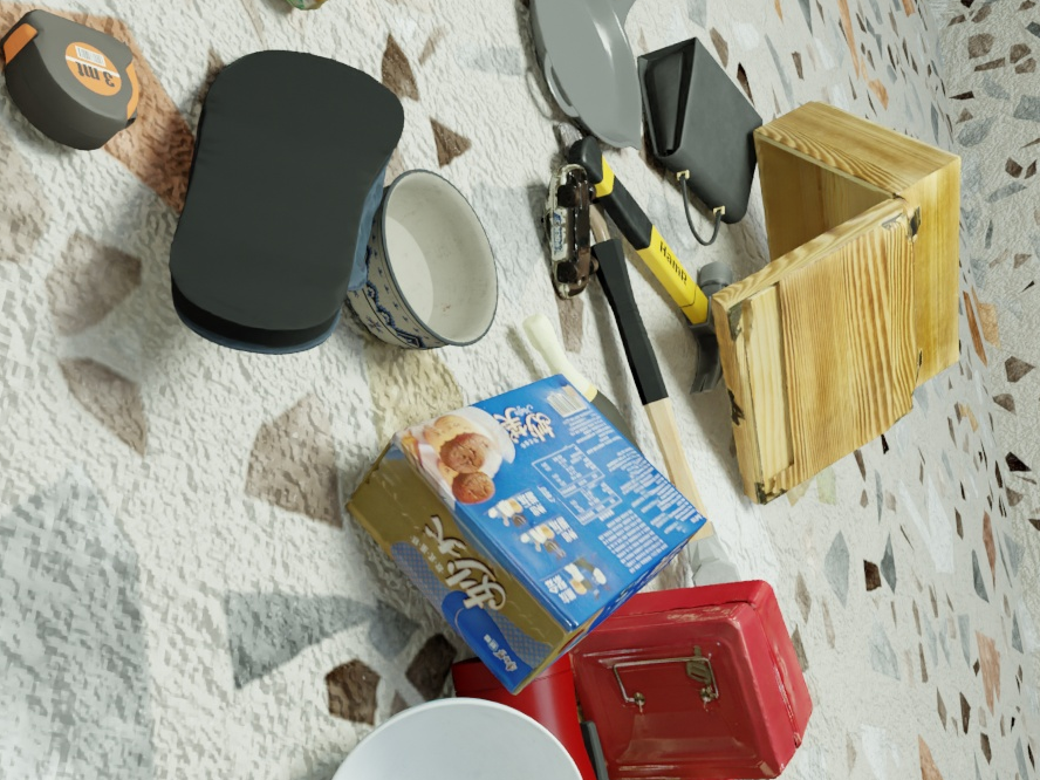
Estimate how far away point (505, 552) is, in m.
0.663
